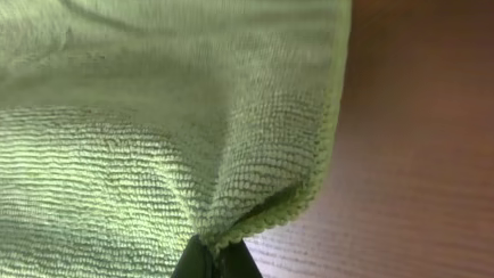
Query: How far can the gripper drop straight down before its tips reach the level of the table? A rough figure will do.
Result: 103 millimetres
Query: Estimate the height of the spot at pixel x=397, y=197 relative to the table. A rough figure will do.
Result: 0 millimetres
